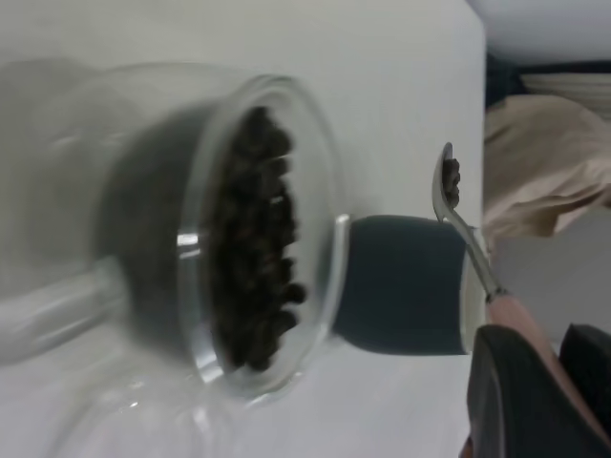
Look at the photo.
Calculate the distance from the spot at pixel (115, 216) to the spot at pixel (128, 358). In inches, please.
roughly 4 inches
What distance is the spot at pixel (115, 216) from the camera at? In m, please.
I'd estimate 0.15 metres.
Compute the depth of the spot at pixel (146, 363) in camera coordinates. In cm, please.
Maybe 23 centimetres.
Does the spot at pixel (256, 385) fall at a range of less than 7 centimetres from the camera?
No
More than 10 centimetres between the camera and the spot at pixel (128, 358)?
Yes
